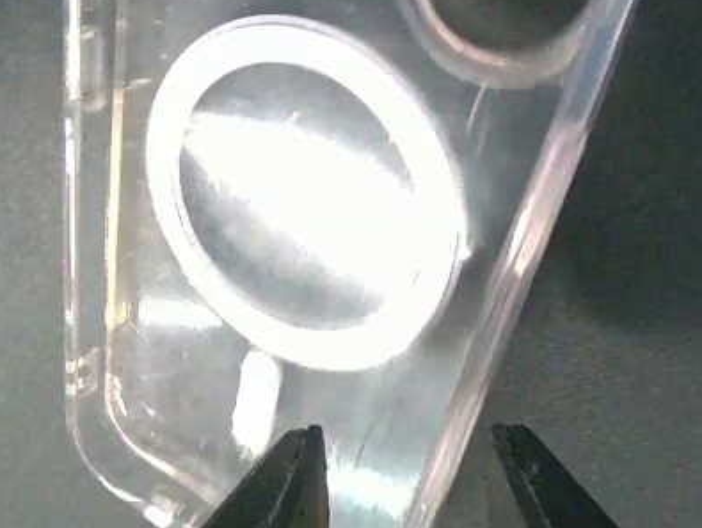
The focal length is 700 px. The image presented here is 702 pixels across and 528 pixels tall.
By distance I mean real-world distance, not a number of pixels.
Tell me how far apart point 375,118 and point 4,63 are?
0.07 metres

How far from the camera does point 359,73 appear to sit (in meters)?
0.10

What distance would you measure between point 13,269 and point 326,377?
6.8 cm

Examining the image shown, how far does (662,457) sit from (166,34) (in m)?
0.11

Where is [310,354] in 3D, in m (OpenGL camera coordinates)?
(-0.007, -0.016, -0.126)

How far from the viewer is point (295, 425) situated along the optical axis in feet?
0.44

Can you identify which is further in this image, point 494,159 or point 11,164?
point 11,164

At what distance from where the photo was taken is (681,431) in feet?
0.37

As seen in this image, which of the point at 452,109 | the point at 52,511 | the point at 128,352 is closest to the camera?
the point at 452,109

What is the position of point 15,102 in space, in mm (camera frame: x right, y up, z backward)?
(-59, 28, -123)

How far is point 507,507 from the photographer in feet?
0.27

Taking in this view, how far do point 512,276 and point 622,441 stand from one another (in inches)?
1.42

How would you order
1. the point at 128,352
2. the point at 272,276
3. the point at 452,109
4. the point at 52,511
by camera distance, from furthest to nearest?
the point at 52,511
the point at 128,352
the point at 272,276
the point at 452,109

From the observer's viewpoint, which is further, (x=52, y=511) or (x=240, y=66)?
(x=52, y=511)

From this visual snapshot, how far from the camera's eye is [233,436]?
143 millimetres

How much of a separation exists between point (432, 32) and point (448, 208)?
0.03 meters

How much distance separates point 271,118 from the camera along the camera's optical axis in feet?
0.35

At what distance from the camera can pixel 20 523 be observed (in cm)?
18.7

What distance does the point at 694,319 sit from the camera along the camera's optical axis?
10.2 cm

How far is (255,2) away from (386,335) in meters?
0.06

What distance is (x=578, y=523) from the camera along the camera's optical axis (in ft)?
0.21

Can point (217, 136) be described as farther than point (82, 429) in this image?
No

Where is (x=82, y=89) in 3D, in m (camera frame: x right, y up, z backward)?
(-0.045, 0.029, -0.117)
